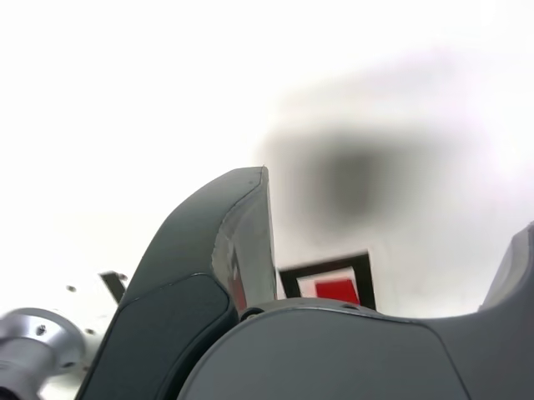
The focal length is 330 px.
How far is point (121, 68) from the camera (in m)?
0.27
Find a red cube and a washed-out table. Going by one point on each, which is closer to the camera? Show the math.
Red cube: at (336, 290), depth ≈ 36.1 cm
Washed-out table: at (125, 125), depth ≈ 28.5 cm
Comparison: 28.5 < 36.1
Closer to the camera: washed-out table
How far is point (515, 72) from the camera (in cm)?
26.4
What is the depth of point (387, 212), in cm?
31.9
